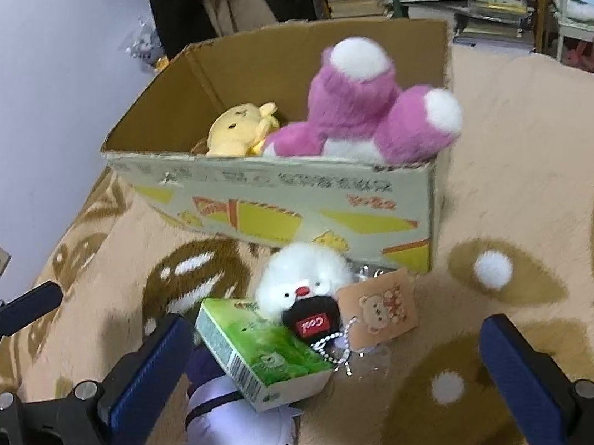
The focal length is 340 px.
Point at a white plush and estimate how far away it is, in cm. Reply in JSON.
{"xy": [311, 266], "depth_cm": 20.5}
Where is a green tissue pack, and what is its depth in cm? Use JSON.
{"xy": [274, 369], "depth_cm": 16.2}
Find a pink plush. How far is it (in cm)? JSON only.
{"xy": [360, 116], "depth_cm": 12.9}
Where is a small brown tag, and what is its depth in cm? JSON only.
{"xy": [382, 304], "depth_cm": 20.5}
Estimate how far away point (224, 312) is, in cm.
19.3
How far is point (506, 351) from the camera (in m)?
0.086
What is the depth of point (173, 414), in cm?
21.0
